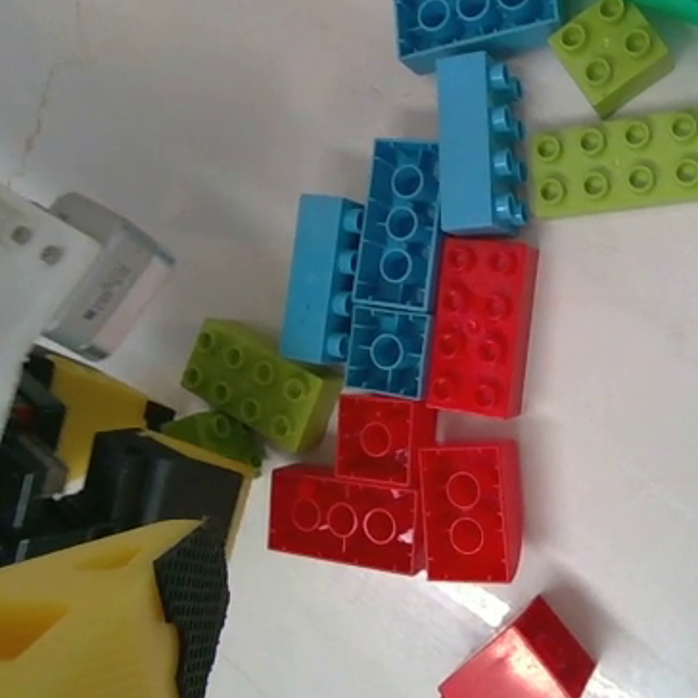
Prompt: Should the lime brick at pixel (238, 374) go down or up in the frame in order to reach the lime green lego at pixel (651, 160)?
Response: Up.

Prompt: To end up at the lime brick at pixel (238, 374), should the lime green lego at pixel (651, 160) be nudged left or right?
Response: Left.

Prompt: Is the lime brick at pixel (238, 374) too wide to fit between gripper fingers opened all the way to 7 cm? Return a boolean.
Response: False

